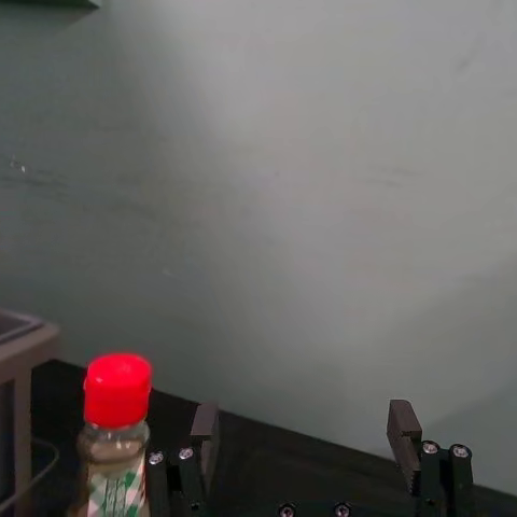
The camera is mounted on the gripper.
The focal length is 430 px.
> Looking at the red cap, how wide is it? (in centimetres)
about 2.9 cm
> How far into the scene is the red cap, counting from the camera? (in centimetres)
about 19.7 cm
